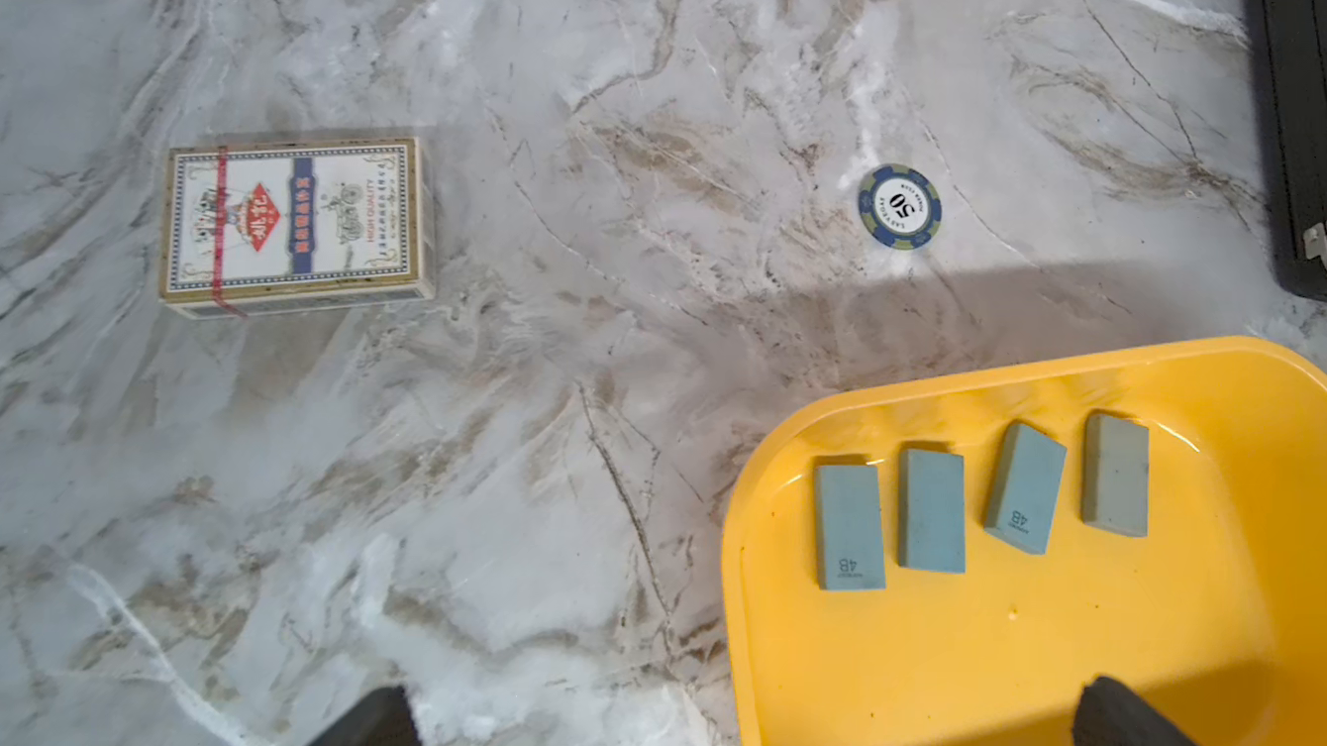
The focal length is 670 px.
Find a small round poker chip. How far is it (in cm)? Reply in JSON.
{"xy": [898, 201], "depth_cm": 31.0}
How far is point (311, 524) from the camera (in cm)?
24.3
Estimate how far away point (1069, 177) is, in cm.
33.2
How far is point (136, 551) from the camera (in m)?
0.233
